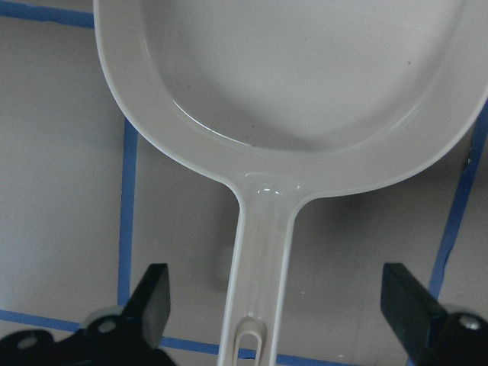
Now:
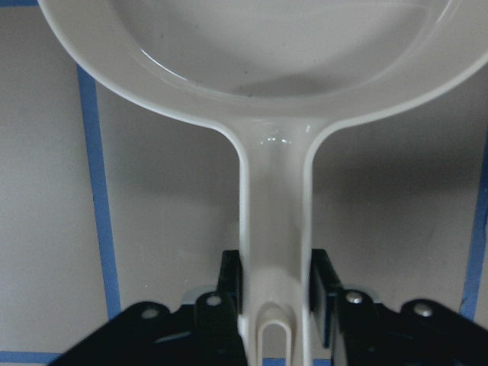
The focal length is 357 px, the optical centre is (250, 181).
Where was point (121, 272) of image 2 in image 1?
[135, 260]
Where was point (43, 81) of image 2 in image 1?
[96, 92]
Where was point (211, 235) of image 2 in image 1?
[216, 241]
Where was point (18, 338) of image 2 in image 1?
[35, 303]
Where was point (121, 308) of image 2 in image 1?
[130, 290]
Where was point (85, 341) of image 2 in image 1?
on the gripper
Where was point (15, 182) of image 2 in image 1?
[57, 171]
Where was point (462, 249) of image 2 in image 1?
[423, 283]
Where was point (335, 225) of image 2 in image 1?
[321, 247]
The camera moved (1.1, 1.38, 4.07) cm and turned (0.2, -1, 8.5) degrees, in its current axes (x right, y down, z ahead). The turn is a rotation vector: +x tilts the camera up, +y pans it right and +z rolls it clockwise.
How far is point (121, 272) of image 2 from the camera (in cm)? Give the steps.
In image 1: (135, 260)
Lens distortion: small
Without the rotation = (135, 260) rotated by (-0.2, 1, -8.5) degrees = (155, 277)
Shift in x = 155 − 121 = 34 px
Pixels from centre = 155 − 250 = -95 px
Depth = (focal length × move right − pixels from centre × move ahead) ÷ shift = (357 × 1.1 − (-95) × 4.07) ÷ 34 = (392.7 − (-386.65)) ÷ 34 = 779.35 ÷ 34 = 22.9 cm
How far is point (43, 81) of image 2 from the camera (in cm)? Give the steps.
In image 1: (96, 92)
Lens distortion: small
Without the rotation = (96, 92) rotated by (-0.2, 1, -8.5) degrees = (92, 117)
Shift in x = 92 − 43 = 49 px
Pixels from centre = 92 − 250 = -158 px
Depth = (focal length × move right − pixels from centre × move ahead) ÷ shift = (357 × 1.1 − (-158) × 4.07) ÷ 49 = (392.7 − (-643.06)) ÷ 49 = 1035.76 ÷ 49 = 21.1 cm
